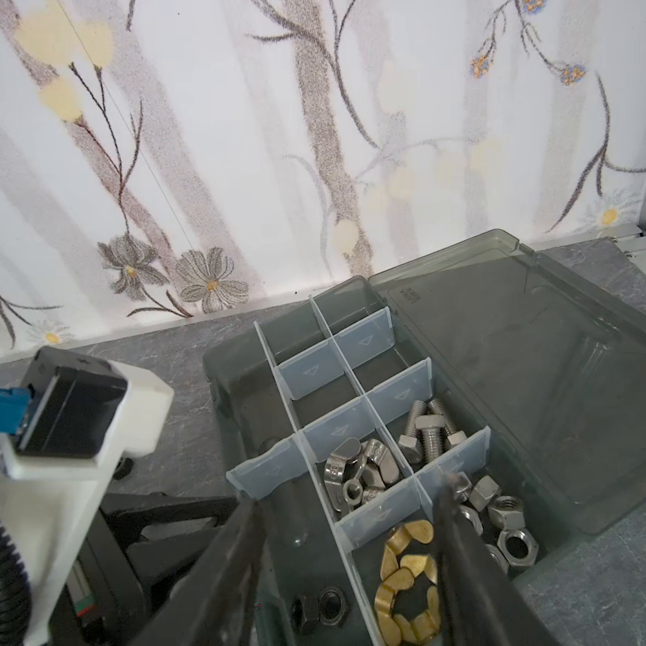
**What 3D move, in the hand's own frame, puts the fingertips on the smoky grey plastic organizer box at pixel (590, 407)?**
21.3 cm to the right, 12.2 cm down and 17.9 cm forward

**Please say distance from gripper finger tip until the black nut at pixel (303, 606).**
approximately 19.8 cm

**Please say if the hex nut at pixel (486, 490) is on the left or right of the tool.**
right

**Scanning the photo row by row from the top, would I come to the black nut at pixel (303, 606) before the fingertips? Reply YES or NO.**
NO

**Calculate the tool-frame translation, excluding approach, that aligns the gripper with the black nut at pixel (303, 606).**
2.4 cm to the left and 18.4 cm down

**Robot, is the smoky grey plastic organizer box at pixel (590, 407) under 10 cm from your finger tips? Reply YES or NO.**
NO

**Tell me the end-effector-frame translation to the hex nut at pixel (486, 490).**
10.4 cm to the right, 13.7 cm down and 11.6 cm forward

